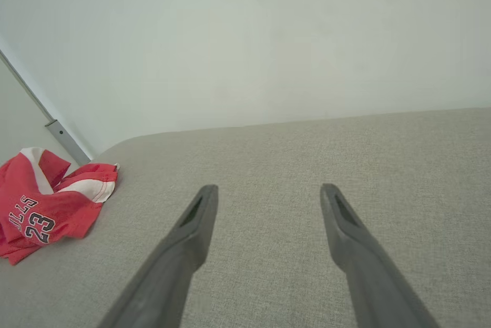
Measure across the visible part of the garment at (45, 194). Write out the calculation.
True size ≈ 15.2 cm
Opposite edges: (33, 251), (54, 154)
Apparent size = √((54 − 33)² + (251 − 154)²) = 99 px
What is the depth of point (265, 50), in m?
0.549
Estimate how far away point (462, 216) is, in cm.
21.8
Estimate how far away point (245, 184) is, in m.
0.324
